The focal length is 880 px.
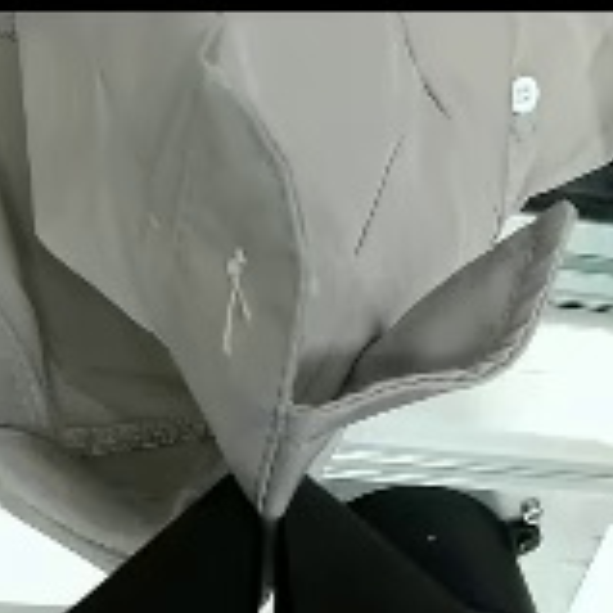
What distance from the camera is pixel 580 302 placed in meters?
0.378

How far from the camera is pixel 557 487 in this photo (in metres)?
0.434

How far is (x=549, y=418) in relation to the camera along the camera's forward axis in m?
0.410

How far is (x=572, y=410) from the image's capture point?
16.08 inches

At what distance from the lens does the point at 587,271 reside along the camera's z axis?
1.215ft

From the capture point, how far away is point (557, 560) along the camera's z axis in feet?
1.535

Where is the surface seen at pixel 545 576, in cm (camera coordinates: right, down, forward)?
(12.9, 14.5, 47.3)

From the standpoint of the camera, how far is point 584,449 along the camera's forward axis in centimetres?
42.1

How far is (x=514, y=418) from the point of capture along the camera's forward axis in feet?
1.340

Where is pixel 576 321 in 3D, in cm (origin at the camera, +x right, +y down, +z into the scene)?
(11.4, 0.7, 38.3)

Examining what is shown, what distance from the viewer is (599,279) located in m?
0.373

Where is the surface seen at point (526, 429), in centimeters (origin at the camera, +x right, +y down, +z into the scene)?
(10.2, 5.7, 41.3)
